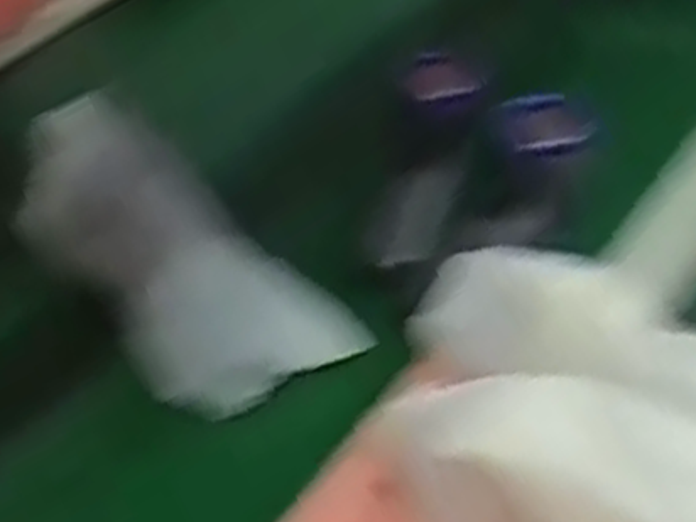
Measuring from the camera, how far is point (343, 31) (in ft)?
3.748

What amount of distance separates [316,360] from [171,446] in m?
0.226

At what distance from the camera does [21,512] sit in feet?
2.581

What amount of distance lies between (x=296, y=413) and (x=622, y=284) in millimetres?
271

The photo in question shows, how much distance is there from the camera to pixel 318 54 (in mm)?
1151

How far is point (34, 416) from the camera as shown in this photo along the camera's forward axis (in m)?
0.796

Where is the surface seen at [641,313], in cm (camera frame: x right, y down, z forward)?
(12.9, 2.3, 56.5)

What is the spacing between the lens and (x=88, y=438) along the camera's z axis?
0.800 m

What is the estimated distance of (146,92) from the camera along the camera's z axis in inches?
45.64

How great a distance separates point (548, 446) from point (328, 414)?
28.3 centimetres

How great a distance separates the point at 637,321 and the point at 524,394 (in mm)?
71

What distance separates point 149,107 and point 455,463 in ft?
2.342

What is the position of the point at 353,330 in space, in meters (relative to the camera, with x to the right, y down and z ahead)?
(0.003, 0.033, 0.616)

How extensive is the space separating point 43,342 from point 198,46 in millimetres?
430

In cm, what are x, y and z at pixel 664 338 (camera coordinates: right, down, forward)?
(13.5, 3.3, 54.5)

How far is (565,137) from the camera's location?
68.4cm

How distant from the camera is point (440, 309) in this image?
0.587 meters

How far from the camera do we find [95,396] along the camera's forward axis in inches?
31.57
